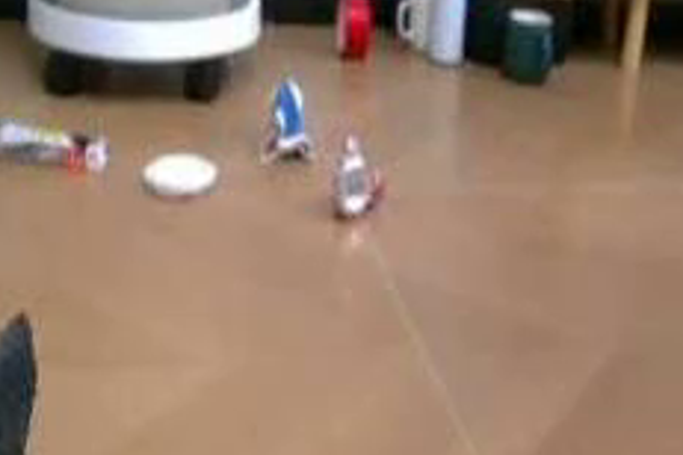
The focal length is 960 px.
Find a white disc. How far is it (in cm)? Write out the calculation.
Location: (181, 175)
Endpoints: (143, 175), (217, 175)
Apparent size = 217 - 143 = 74 px
Physical size ≈ 9.3 cm
Distance = focal length × physical size / apparent size = 960 × 9.3 / 74 = 120.6 cm
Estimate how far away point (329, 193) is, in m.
1.25
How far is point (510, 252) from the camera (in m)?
1.13
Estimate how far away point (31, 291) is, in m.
0.98
